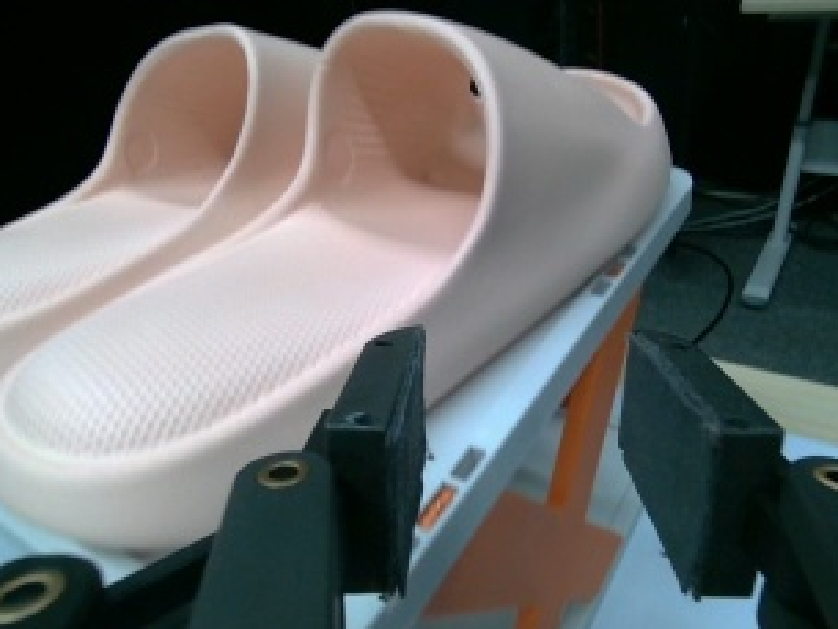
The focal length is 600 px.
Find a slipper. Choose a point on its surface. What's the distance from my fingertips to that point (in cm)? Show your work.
Where the fingertips would meet: at (513, 364), depth ≈ 11.2 cm
Slipper: at (229, 339), depth ≈ 13.4 cm
Ahead = object depth - fingertip depth = 13.4 - 11.2 = 2.2 cm
Right of the fingertips ≈ -6.2 cm
Down from the fingertips ≈ -0.4 cm
Straight-line distance = sqrt(ahead^2 + right^2 + down^2) = sqrt(2.2^2 + (-6.2)^2 + (-0.4)^2) = 6.6 cm
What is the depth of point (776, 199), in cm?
200.6
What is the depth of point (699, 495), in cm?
7.1
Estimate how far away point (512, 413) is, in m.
0.147
